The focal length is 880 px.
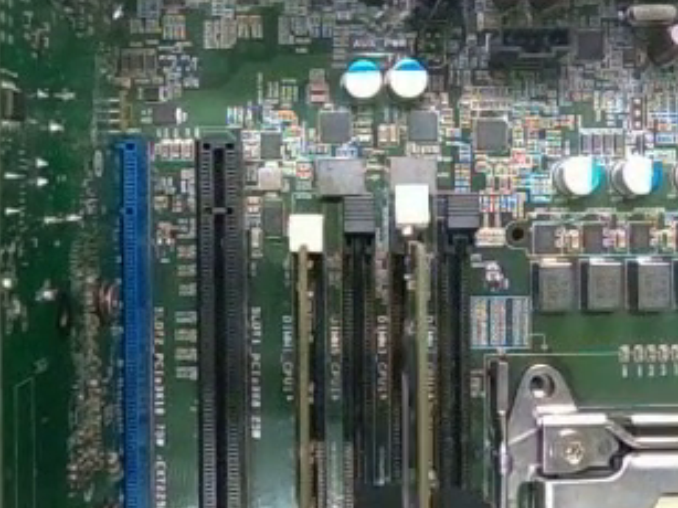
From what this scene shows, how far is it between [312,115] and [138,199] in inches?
1.59

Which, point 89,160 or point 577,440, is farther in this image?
point 577,440

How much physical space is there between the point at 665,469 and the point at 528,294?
46 millimetres

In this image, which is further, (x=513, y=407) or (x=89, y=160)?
(x=513, y=407)

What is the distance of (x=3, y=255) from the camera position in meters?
0.119

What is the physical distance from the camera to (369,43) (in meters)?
0.185

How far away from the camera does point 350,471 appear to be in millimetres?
187

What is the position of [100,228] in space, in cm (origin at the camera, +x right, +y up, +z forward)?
(-4.4, 0.5, 16.2)

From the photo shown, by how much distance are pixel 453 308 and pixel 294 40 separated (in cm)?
6.6

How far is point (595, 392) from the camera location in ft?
0.619

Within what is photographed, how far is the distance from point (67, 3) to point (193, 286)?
6.8 cm

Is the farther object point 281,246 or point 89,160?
point 281,246

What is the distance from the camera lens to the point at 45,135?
0.434 feet

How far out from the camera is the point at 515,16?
0.184 metres

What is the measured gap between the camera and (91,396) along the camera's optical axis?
156mm

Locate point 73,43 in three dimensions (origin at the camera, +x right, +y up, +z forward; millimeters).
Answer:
(-44, 35, 146)

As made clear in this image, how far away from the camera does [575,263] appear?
18.7 cm

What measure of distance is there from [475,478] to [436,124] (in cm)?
7.6

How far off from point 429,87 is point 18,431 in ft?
0.351

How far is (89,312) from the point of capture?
0.511 ft

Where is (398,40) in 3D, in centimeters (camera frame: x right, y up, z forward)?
(1.3, 4.6, 18.5)
